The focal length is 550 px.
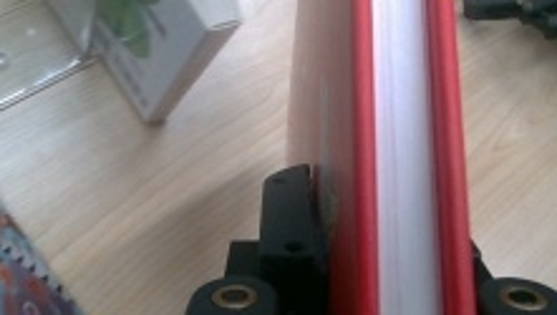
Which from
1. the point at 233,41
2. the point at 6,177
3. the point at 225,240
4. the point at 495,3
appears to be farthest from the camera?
the point at 495,3

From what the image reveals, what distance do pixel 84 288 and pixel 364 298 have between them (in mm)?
267

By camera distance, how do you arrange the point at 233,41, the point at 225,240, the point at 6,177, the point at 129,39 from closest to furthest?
the point at 129,39, the point at 6,177, the point at 225,240, the point at 233,41

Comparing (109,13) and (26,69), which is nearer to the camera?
(109,13)

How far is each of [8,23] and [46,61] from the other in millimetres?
28

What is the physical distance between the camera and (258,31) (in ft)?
1.215

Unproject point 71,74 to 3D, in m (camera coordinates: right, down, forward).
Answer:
(-0.117, -0.047, 0.318)

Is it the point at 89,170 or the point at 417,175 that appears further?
the point at 89,170

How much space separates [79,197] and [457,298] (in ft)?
0.907

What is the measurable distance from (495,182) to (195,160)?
0.777 ft

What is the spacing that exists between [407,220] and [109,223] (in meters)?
0.269

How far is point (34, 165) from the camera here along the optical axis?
0.985ft

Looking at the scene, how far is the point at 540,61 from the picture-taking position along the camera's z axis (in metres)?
0.467

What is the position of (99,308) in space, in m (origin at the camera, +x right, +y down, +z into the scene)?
(-0.098, 0.083, 0.297)

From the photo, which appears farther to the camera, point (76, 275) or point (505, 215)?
point (505, 215)

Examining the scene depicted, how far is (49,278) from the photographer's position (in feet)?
0.927

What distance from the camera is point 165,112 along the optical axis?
310 millimetres

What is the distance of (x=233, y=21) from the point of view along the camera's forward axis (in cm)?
21.3

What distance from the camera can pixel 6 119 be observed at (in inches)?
11.80

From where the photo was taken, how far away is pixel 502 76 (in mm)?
447

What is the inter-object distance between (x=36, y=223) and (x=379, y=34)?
10.57 inches

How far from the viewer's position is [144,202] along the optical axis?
0.318m

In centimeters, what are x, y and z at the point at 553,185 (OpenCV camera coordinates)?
(22.7, 2.3, 44.5)
